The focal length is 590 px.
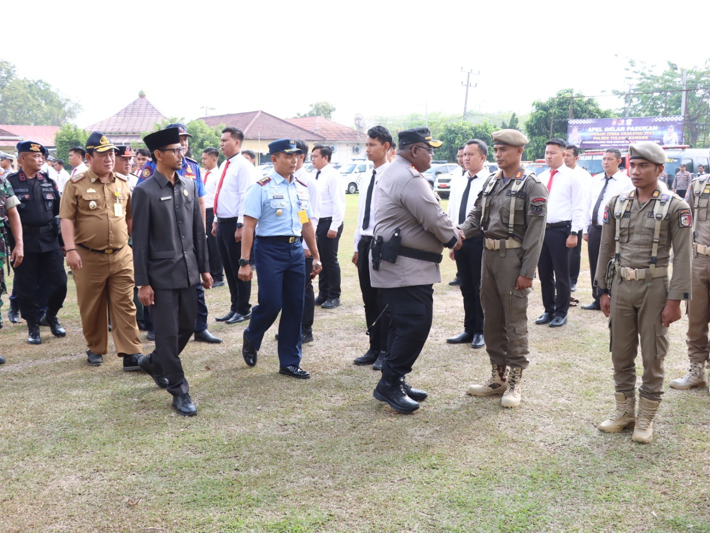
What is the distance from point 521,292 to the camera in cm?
459

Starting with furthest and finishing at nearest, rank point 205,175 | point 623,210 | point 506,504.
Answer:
point 205,175
point 623,210
point 506,504

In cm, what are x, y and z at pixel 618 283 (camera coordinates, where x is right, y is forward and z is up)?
(182, 410, -12)

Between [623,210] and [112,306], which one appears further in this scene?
[112,306]

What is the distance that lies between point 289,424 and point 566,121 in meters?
40.1

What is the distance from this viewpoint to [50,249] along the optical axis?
21.1 feet

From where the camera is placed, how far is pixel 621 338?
411cm

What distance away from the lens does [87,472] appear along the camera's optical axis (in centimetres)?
351

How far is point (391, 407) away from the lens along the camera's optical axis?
4552 millimetres

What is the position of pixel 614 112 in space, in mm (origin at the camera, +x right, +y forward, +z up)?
(24574, 56363, 14554)

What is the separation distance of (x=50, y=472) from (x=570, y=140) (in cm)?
4101

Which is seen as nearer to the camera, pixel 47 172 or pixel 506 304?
pixel 506 304

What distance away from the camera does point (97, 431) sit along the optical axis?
4.09m

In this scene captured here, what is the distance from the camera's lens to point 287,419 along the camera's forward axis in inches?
170

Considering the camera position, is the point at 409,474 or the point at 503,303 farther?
the point at 503,303

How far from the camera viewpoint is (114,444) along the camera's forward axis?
3.87 meters

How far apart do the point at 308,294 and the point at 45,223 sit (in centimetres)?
301

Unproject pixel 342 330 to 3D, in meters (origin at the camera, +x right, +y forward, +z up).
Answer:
(-0.14, 6.87, -0.74)

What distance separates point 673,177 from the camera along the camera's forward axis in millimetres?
21412

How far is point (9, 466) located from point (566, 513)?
3.24 metres

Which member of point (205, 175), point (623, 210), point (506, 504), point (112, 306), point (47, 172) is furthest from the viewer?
point (205, 175)

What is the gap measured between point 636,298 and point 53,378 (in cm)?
475

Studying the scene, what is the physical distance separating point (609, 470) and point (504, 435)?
0.72m
